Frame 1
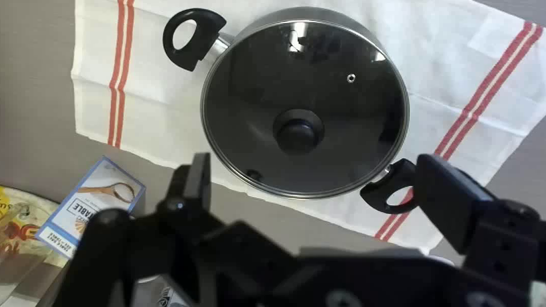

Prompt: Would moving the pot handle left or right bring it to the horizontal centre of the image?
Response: Right

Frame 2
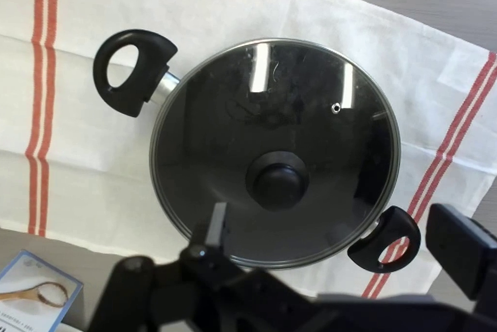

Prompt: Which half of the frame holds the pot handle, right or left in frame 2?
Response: Right

